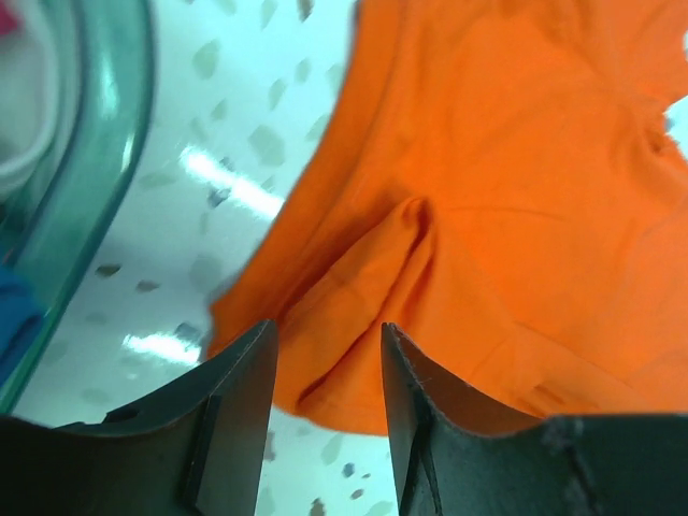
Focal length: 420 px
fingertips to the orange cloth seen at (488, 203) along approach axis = 0.128 m
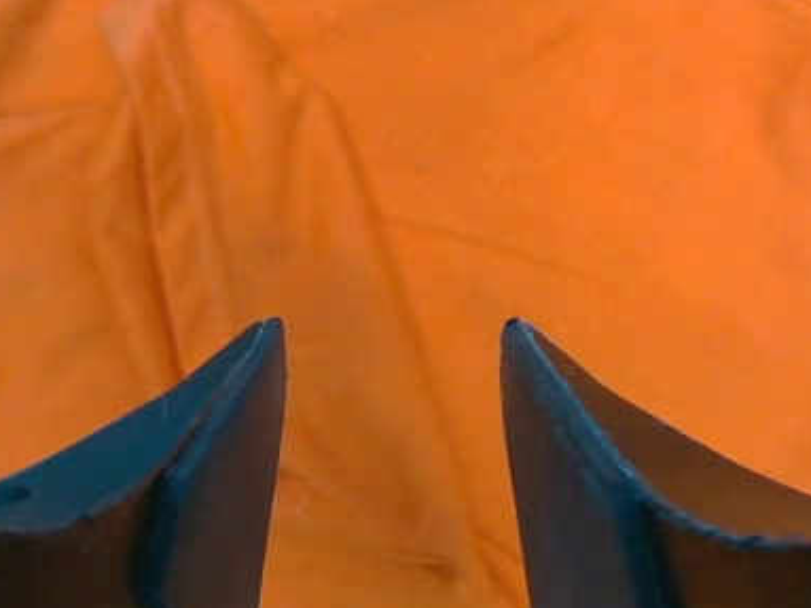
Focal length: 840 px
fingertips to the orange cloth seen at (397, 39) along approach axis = 0.119 m
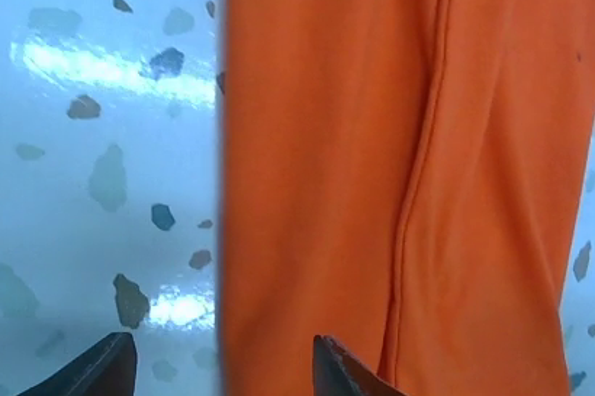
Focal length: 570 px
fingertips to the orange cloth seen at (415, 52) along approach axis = 0.120 m
